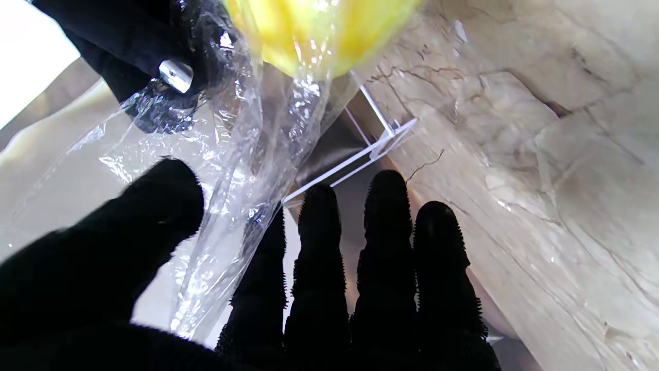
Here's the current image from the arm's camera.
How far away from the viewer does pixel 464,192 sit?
11.2 inches
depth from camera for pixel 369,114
19.0 inches
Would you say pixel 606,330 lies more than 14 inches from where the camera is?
no
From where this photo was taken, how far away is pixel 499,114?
6.2 inches
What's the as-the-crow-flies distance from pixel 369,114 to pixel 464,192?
9.8 inches
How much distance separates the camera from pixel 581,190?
5.2 inches
